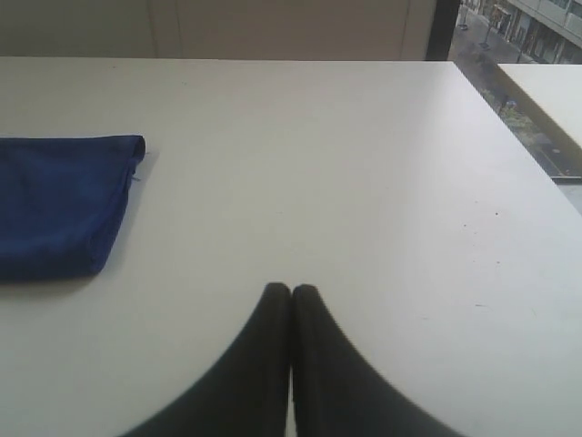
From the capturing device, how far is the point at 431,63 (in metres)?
0.713

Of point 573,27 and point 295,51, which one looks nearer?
point 295,51

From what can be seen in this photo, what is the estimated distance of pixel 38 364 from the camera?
0.905 ft

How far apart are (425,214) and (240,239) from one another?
16.7 centimetres

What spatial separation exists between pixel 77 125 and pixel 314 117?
27.7 centimetres

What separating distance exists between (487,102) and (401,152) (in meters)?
0.198

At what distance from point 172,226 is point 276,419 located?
0.336m

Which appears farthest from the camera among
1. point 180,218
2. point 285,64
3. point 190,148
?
point 285,64

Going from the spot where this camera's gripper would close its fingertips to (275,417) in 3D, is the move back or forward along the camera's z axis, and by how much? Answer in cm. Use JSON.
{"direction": "back", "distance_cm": 5.7}

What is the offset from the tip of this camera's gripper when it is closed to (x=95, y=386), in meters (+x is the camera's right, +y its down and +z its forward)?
(-0.113, 0.078, 0.145)

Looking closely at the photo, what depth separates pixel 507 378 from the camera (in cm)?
27.5

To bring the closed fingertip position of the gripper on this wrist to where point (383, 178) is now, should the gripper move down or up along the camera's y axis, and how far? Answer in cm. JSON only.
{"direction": "up", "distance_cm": 5.3}

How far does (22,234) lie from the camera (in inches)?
13.81

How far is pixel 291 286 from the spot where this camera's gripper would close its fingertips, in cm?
21.2

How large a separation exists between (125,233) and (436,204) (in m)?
0.276

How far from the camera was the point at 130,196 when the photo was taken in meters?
0.417

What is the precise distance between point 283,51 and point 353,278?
606 millimetres

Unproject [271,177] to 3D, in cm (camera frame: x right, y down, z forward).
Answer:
(-1.8, -2.2, 44.5)

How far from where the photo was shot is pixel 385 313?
1.025ft

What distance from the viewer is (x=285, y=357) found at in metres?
0.088

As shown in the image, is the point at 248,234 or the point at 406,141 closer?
the point at 248,234

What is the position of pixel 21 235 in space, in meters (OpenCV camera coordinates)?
(-0.207, 0.028, 0.350)

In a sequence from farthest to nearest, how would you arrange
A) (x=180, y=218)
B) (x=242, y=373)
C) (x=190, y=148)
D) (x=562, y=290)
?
(x=190, y=148)
(x=180, y=218)
(x=562, y=290)
(x=242, y=373)

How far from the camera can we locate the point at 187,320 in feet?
0.999

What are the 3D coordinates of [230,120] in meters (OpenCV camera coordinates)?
(-0.072, -0.095, 0.541)

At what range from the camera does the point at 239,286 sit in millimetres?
329

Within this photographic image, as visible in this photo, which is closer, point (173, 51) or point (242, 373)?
point (242, 373)
